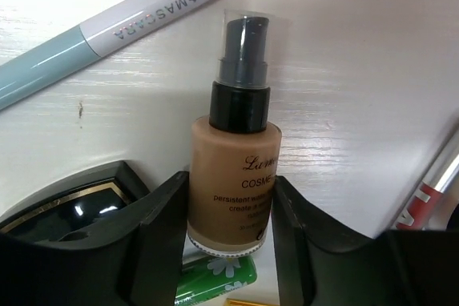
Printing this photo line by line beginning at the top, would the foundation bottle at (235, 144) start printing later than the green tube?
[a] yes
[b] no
b
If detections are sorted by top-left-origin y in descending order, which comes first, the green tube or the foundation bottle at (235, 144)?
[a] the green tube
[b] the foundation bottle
a
